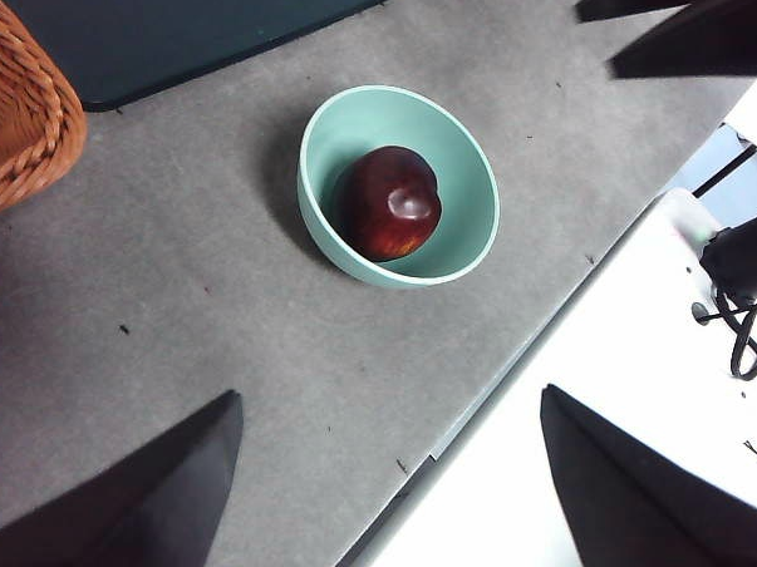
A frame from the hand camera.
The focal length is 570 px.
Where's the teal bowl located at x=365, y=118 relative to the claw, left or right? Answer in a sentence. Relative to my fingers, the teal bowl located at x=365, y=118 is on my left.
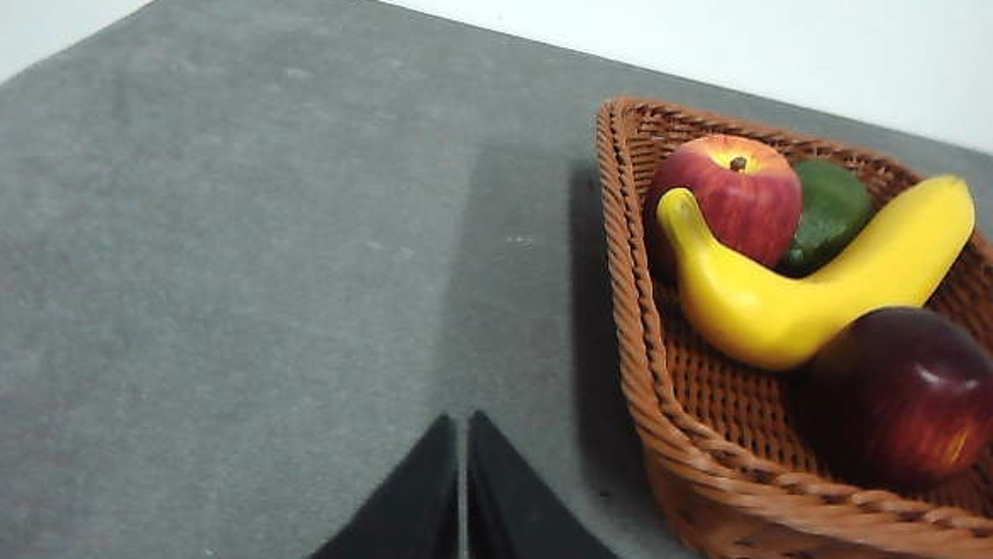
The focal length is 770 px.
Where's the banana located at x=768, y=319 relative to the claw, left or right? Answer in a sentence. Relative to my fingers, the banana located at x=768, y=319 is on my right.
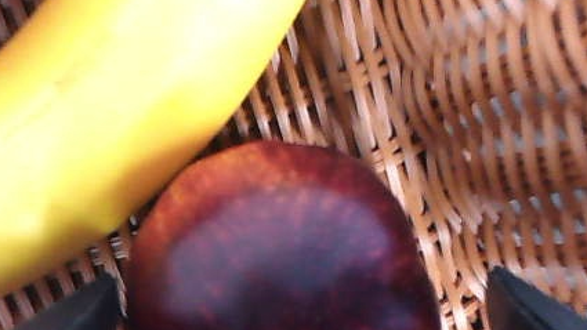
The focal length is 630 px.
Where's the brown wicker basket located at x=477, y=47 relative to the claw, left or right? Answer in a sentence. Relative to my fingers, the brown wicker basket located at x=477, y=47 is on my right.
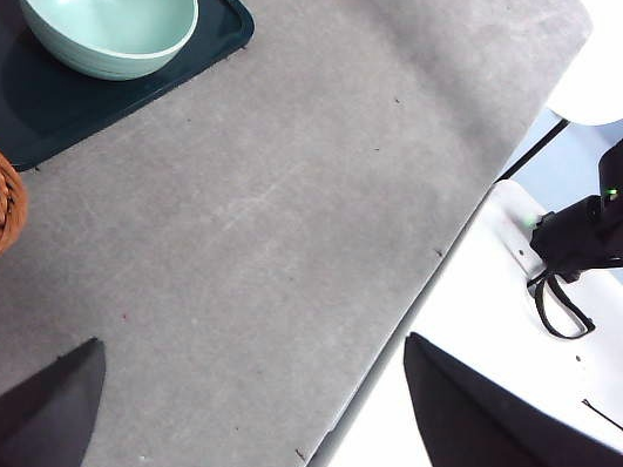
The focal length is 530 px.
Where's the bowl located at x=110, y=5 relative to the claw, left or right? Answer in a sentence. Relative to my fingers, the bowl located at x=110, y=5 is on my left.
